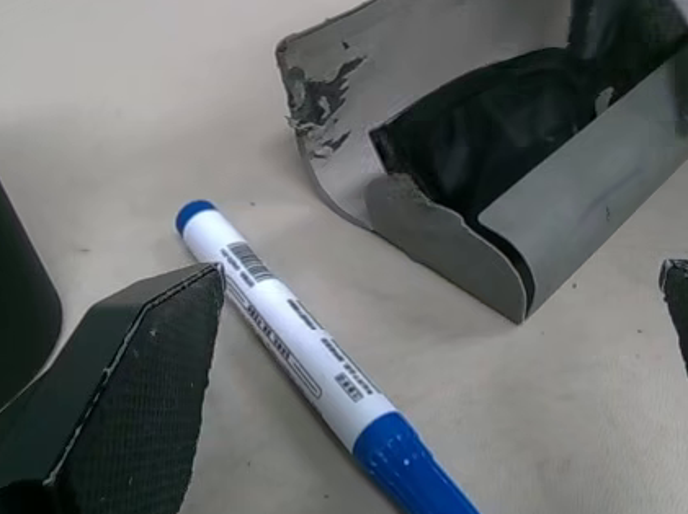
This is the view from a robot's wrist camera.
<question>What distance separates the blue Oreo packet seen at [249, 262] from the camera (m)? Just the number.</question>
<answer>no blue Oreo packet in this image</answer>
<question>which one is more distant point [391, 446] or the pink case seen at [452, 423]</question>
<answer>not in frame</answer>
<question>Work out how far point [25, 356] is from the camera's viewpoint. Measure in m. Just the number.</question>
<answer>0.181</answer>
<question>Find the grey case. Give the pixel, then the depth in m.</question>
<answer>[584, 201], 0.168 m</answer>
